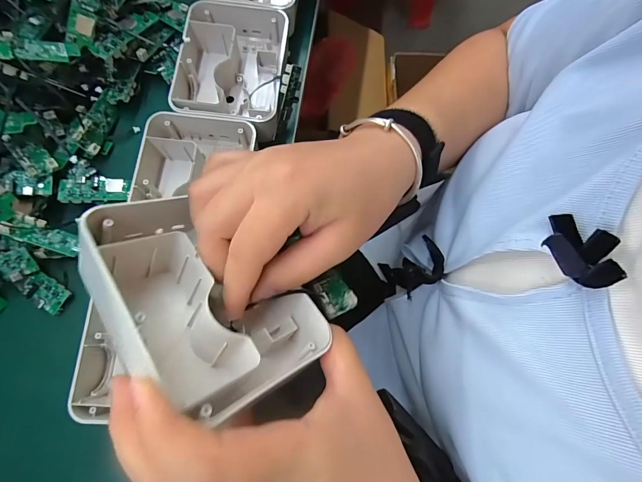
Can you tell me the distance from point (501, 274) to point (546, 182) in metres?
0.061

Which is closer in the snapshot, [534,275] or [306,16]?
[534,275]

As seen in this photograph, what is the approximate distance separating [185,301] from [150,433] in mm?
94

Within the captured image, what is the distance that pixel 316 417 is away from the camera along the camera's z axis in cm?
16.6

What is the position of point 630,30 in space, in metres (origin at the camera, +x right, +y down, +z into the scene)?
(0.164, -0.112, 0.190)

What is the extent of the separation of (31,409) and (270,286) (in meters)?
0.280

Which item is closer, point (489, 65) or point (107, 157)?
point (489, 65)

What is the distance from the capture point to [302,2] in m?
0.405

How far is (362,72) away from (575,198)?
2.546 feet

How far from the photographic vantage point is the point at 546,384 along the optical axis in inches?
7.06

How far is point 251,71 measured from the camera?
36.6 cm

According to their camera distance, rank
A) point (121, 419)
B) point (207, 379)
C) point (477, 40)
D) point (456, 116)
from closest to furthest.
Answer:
point (121, 419) → point (207, 379) → point (456, 116) → point (477, 40)

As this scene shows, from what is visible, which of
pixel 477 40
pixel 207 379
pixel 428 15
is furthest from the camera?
pixel 428 15

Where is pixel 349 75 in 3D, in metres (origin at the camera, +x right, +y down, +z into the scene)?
(0.067, -0.398, 0.835)

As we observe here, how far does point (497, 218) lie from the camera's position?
0.226 m

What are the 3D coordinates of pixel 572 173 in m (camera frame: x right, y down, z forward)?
(0.138, -0.037, 0.195)

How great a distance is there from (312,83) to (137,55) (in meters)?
0.517

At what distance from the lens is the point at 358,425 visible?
0.173 metres

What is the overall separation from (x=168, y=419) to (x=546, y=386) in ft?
0.592

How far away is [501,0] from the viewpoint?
135.0 cm

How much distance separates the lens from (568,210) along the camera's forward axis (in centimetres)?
19.2

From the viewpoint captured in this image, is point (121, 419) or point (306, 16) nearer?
point (121, 419)

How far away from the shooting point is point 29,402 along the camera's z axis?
29.9cm
